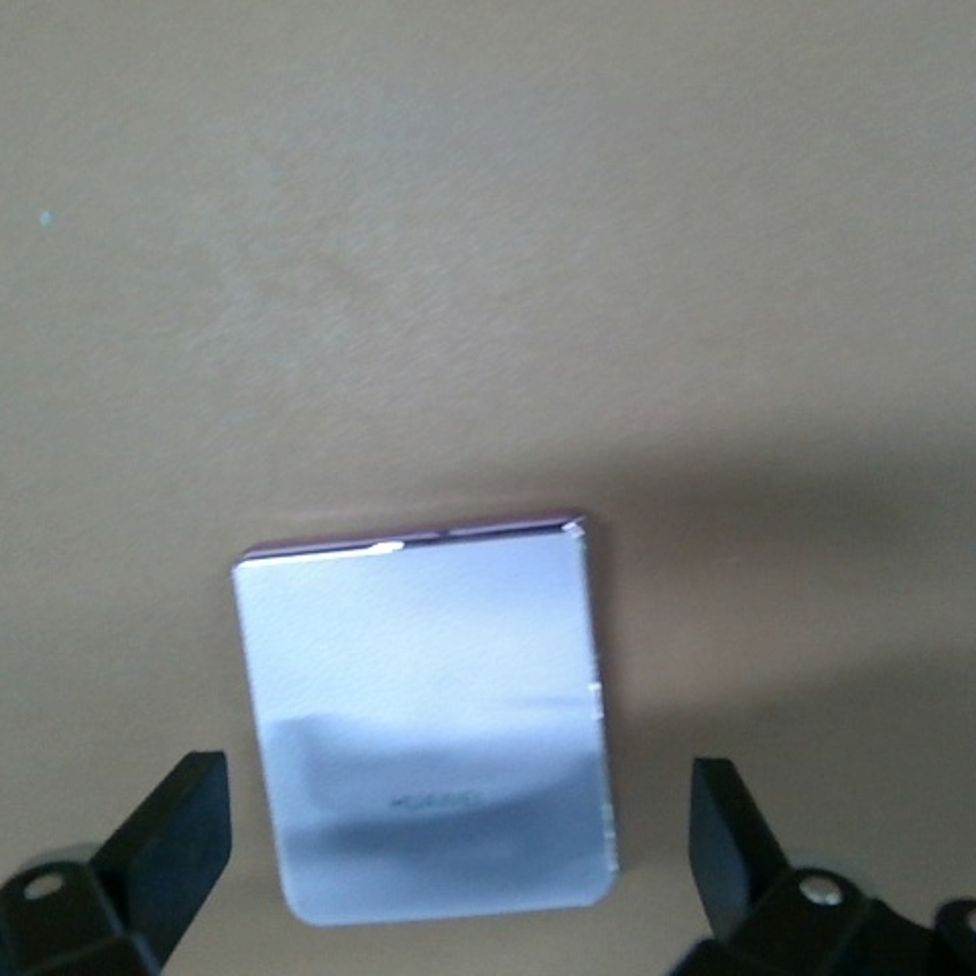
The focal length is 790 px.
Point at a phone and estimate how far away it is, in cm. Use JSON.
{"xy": [425, 676], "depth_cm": 16.8}
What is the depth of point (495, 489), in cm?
17.6
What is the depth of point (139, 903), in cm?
11.5
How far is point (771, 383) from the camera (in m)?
0.17
